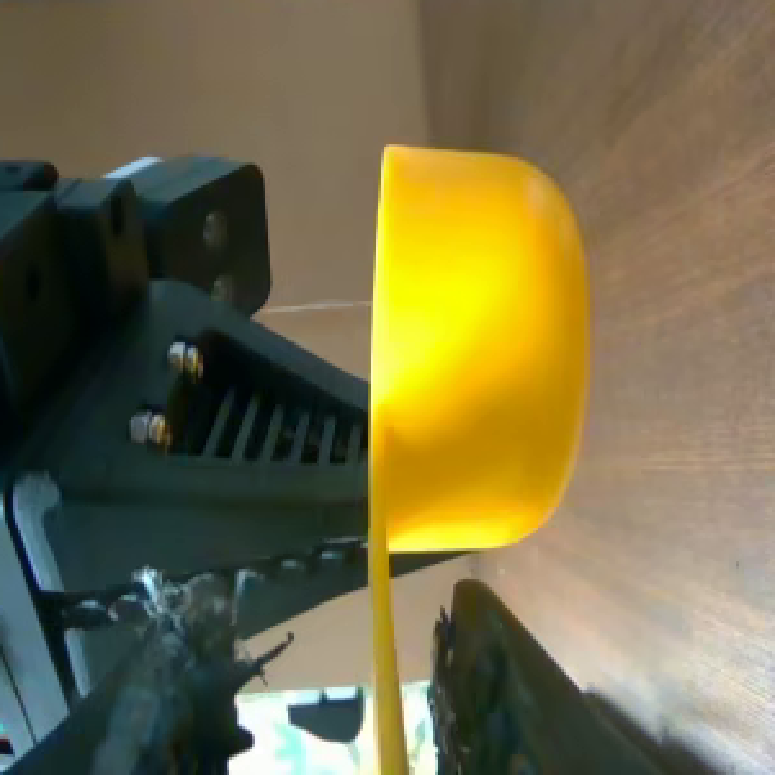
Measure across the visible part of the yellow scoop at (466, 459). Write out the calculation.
Actual size ≈ 2.7 cm
Endpoints: (372, 459), (572, 459)
Apparent size = 572 - 372 = 200 px
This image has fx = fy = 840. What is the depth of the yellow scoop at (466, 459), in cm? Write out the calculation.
Depth = focal length * actual size / apparent size = 840 * 2.7 / 200 = 11.3 cm
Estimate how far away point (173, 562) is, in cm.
12.8
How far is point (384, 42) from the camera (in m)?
1.00
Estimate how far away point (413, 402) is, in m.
0.11
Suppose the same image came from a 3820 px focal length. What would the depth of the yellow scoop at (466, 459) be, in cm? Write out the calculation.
Depth = focal length * actual size / apparent size = 3820 * 2.7 / 200 = 51.6 cm
